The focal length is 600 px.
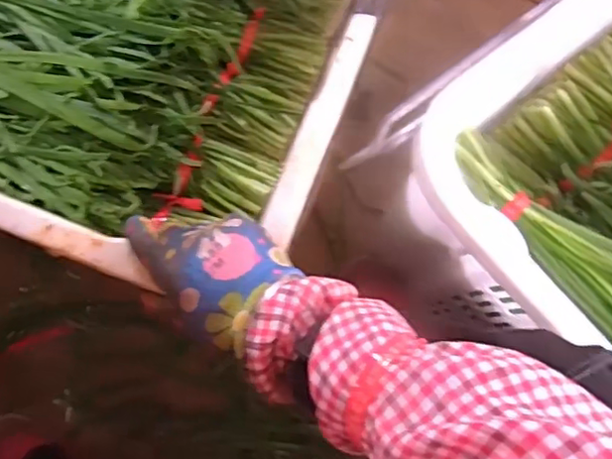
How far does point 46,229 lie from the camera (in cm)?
41.9

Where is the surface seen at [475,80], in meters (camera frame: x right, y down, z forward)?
(0.142, -0.133, 0.541)

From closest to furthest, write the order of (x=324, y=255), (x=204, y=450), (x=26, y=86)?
(x=26, y=86), (x=204, y=450), (x=324, y=255)

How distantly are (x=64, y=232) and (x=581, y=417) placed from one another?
0.33m

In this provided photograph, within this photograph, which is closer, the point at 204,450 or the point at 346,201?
the point at 204,450

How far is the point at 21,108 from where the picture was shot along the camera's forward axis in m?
0.54

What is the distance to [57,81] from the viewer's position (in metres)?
0.55

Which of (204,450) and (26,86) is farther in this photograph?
(204,450)

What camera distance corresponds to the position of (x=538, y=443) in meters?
0.28

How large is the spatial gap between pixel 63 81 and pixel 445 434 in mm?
459

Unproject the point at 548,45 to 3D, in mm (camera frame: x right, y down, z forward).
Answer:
(234, -188, 626)

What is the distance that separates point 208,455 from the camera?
72.3 cm

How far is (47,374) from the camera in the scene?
700 mm

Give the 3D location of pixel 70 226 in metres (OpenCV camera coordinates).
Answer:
(-0.176, -0.003, 0.426)

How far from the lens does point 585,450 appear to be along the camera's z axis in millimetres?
270

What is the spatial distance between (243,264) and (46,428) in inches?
17.38

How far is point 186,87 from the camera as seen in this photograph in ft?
1.96

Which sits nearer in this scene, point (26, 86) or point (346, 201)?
point (26, 86)

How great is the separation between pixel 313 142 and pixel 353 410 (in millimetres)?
207

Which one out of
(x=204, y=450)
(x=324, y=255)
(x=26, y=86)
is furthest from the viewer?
(x=324, y=255)

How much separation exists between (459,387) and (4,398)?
0.58m

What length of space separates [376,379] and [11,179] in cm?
37.3

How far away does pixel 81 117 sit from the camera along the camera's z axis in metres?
0.53
